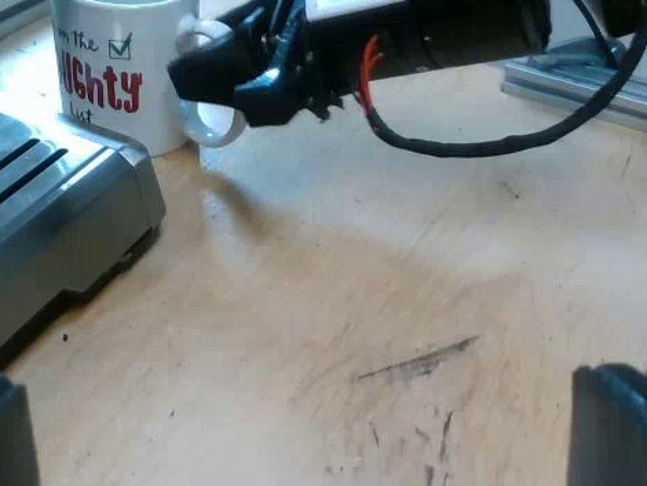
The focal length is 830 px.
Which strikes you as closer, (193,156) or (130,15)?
(130,15)

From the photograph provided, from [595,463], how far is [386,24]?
282 millimetres

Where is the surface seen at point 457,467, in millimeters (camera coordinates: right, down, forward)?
(54, 91, 341)

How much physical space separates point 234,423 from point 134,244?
11.1 centimetres

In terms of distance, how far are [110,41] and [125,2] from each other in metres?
0.076

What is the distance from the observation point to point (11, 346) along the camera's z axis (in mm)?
362

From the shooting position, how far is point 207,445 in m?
0.334

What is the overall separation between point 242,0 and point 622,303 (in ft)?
1.295

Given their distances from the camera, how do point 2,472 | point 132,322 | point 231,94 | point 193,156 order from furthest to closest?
point 193,156 → point 231,94 → point 132,322 → point 2,472

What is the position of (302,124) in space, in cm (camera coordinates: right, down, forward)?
(-1.4, -7.6, 53.6)

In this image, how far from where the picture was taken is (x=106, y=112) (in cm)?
46.4

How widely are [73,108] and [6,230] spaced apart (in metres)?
0.158

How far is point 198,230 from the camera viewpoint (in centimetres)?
44.1

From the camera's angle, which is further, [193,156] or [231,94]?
[193,156]

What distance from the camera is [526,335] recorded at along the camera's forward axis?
1.331 ft

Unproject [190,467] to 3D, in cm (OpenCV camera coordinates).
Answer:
(-5.2, 8.8, 32.6)

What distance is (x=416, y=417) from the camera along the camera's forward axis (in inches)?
14.08

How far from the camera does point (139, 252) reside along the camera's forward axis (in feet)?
1.383

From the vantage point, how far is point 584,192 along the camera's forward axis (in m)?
0.509

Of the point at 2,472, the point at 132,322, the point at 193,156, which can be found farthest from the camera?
the point at 193,156

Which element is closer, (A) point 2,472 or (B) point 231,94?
(A) point 2,472

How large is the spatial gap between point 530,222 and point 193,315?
204 mm

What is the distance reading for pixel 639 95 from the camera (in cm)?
57.5
